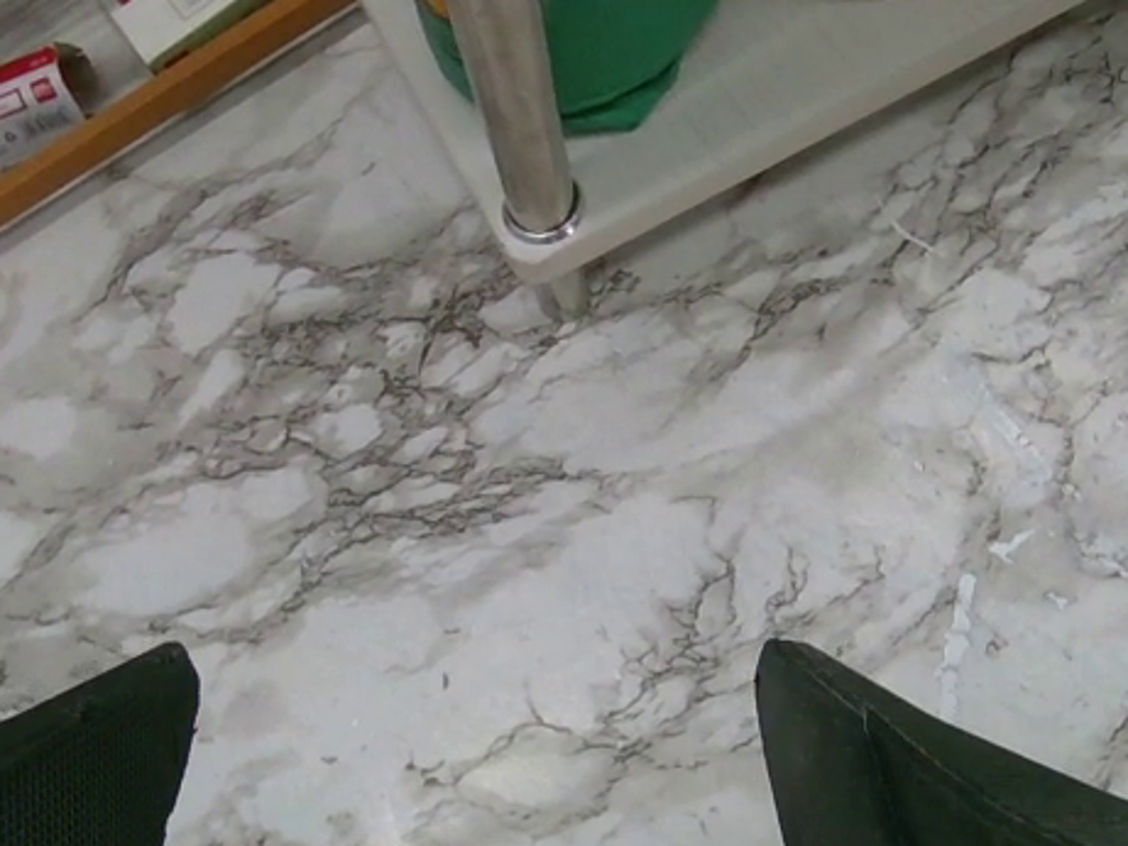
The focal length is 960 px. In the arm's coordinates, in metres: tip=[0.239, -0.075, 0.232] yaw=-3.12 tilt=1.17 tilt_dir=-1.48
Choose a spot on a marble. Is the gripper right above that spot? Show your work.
Marble: at (935, 411)
Spot straight below the gripper: (592, 760)
Error right in the image ≈ 0.139 m
Error up in the image ≈ 0.131 m
Image right, in the arm's axes = (cos(yaw), sin(yaw)) = (cos(-3.12), sin(-3.12)) = (-1.000, -0.022)
Image up, in the arm's axes = (-sin(yaw), cos(yaw)) = (0.022, -1.000)
Move = error right * image right + error up * image up = 0.139 * (-1.000, -0.022) + 0.131 * (0.022, -1.000) = (-0.136, -0.134) m
Target = tip + move = (0.239, -0.075) + (-0.136, -0.134) = (0.103, -0.209) m
Length of the move = sqrt((-0.136)^2 + (-0.134)^2) = 0.191 m
Lined up (within 0.02 m)? 0.191 >= 0.02, so no
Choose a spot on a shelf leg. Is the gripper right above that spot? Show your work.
Shelf leg: at (539, 209)
Spot straight below the gripper: (592, 760)
Error right in the image ≈ -0.006 m
Error up in the image ≈ 0.182 m
Image right, in the arm's axes = (cos(yaw), sin(yaw)) = (cos(-3.12), sin(-3.12)) = (-1.000, -0.022)
Image up, in the arm's axes = (-sin(yaw), cos(yaw)) = (0.022, -1.000)
Move = error right * image right + error up * image up = -0.006 * (-1.000, -0.022) + 0.182 * (0.022, -1.000) = (0.010, -0.182) m
Target = tip + move = (0.239, -0.075) + (0.010, -0.182) = (0.249, -0.257) m
Length of the move = sqrt(0.010^2 + (-0.182)^2) = 0.182 m
Lined up (within 0.02 m)? 0.182 >= 0.02, so no
